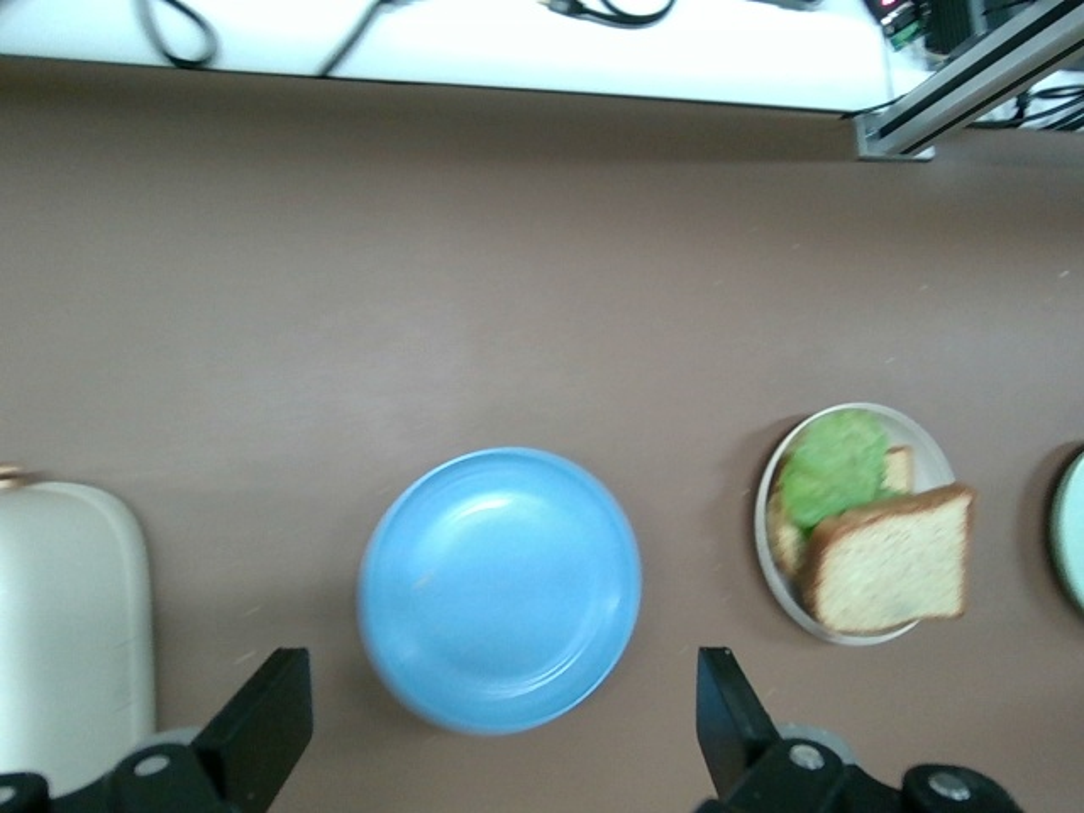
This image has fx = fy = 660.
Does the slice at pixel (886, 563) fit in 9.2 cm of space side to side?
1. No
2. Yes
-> 1
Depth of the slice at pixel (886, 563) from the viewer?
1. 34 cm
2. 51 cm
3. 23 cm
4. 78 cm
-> 2
